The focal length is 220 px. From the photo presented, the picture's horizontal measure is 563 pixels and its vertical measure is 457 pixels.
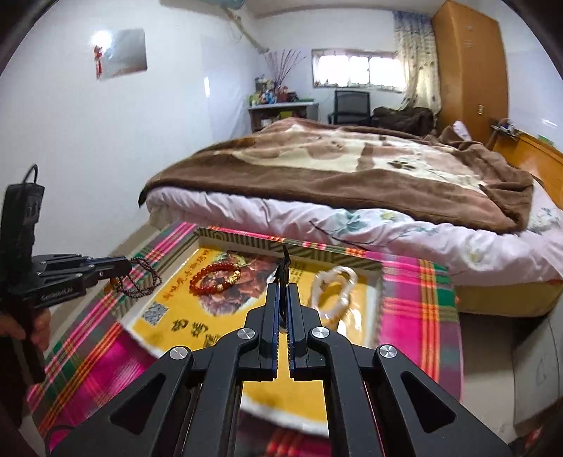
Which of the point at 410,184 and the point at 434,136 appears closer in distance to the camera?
the point at 410,184

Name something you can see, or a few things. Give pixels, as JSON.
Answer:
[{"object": "thin dark clip", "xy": [284, 266]}]

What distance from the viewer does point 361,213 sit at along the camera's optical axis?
0.53m

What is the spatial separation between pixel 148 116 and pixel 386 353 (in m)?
1.70

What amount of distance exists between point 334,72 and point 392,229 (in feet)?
8.34

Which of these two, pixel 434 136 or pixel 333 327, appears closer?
pixel 333 327

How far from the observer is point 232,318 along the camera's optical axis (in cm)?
25.9

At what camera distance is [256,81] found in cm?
221.1

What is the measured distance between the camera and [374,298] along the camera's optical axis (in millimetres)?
263

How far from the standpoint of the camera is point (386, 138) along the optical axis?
1.34 meters

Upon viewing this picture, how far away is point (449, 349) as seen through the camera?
0.586 ft

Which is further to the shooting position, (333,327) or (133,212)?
(133,212)

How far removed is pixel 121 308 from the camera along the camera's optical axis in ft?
0.79

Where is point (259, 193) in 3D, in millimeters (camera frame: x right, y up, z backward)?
(-61, 130, -648)

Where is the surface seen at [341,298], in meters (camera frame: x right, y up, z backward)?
(0.069, -0.071, -0.231)

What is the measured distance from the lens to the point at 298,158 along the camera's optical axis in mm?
882

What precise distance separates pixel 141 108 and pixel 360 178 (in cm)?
145.2

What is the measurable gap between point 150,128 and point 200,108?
1.854 ft
